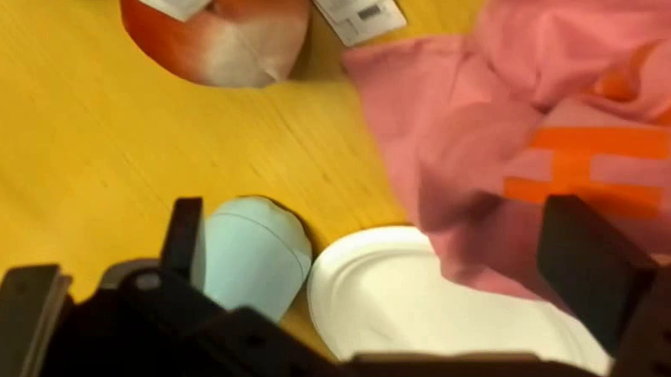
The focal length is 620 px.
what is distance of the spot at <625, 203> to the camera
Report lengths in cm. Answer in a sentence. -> Looking through the camera, the spot at <625, 203> is about 17.2 cm away.
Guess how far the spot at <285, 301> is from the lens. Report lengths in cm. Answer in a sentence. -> The spot at <285, 301> has a depth from the camera of 36.2 cm.
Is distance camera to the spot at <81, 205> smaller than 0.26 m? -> Nope.
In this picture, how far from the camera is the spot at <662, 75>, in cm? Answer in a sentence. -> The spot at <662, 75> appears at a camera distance of 18.8 cm.
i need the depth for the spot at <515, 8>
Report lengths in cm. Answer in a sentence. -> The spot at <515, 8> has a depth from the camera of 23.6 cm.
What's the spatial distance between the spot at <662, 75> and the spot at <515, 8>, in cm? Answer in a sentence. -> Going straight from the spot at <662, 75> to the spot at <515, 8> covers 6.5 cm.
